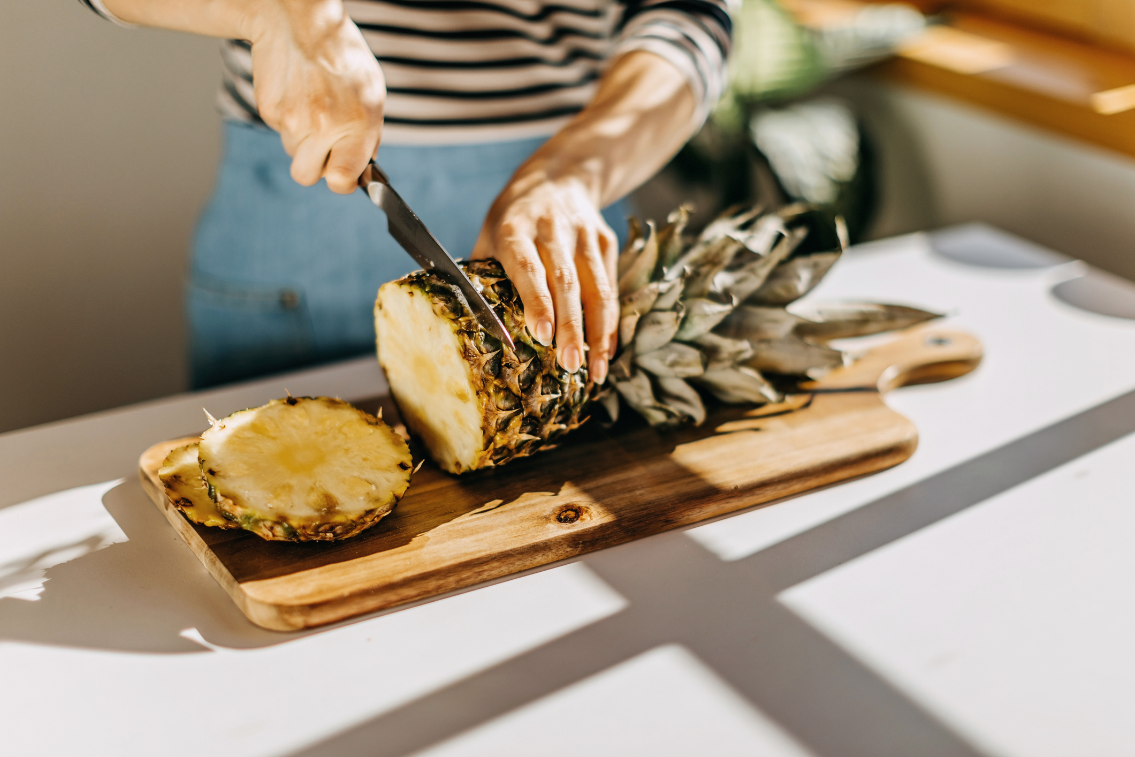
the pineapple located at (x=661, y=337) breadth (m) = 0.110
lens-to-cut pineapple slice located at (x=305, y=468) distance (m) = 0.657
physical length of the cut pineapple slice located at (x=305, y=468) (m) = 0.103
